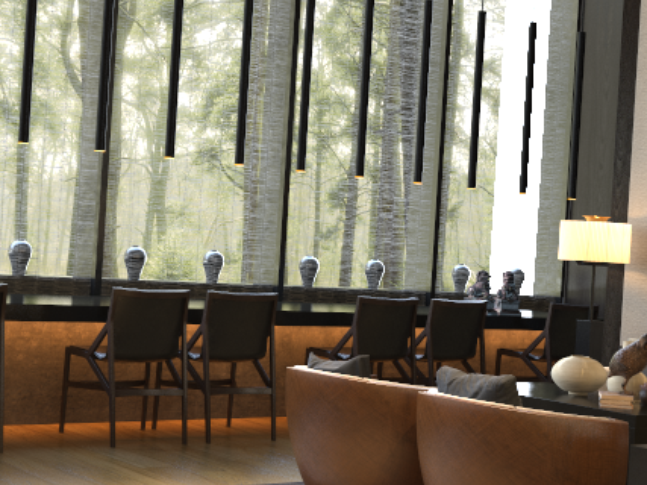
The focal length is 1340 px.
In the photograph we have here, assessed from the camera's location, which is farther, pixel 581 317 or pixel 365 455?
pixel 581 317

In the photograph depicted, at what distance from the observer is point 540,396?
572 centimetres

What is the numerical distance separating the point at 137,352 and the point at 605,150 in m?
5.68

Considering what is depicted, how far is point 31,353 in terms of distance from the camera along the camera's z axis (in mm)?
7556

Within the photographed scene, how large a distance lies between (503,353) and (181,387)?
2.80m

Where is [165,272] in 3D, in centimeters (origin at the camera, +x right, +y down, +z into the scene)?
(-111, 21, 949)

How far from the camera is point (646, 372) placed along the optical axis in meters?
6.40

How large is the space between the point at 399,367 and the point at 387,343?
0.86 feet

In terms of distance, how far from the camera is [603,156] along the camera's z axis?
11479mm

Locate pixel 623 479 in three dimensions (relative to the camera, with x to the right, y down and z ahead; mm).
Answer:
(1059, 837, 4725)

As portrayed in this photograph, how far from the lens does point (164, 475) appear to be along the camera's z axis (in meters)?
6.22

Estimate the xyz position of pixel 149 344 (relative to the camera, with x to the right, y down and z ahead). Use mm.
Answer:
(-930, 546, 7161)

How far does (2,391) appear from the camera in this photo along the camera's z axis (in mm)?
6598

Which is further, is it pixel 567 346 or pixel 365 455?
pixel 567 346

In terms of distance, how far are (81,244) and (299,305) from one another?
1.54 meters

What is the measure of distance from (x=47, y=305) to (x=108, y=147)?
2121 millimetres

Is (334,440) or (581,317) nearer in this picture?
(334,440)

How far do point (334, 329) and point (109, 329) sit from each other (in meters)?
2.16

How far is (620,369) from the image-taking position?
5.46 meters

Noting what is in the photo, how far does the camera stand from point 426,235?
35.8ft

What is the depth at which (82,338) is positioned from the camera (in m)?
7.74
